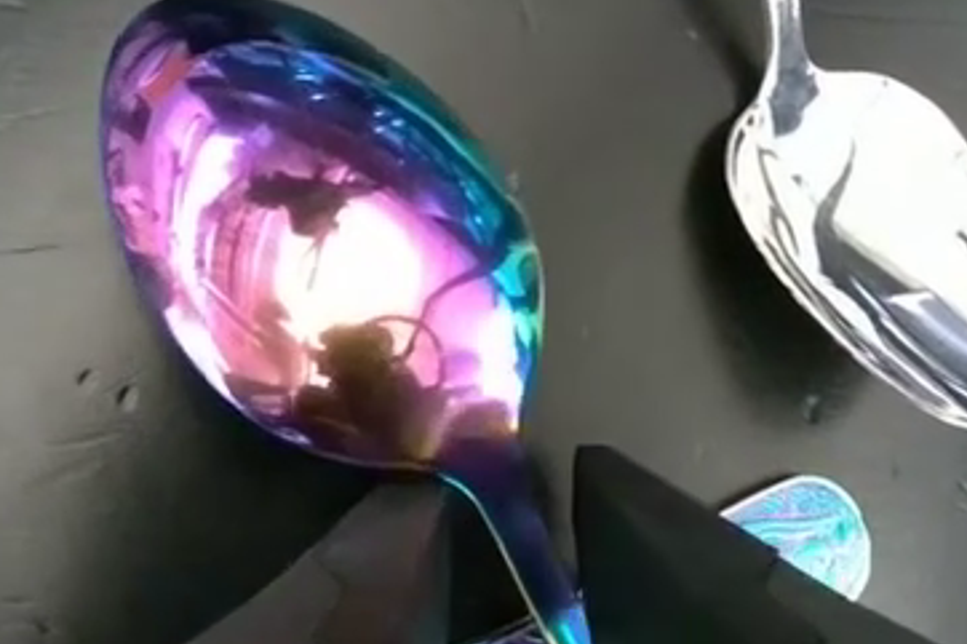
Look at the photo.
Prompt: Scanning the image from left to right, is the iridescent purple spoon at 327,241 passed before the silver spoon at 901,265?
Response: yes

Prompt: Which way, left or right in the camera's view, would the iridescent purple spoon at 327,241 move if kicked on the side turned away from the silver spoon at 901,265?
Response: right

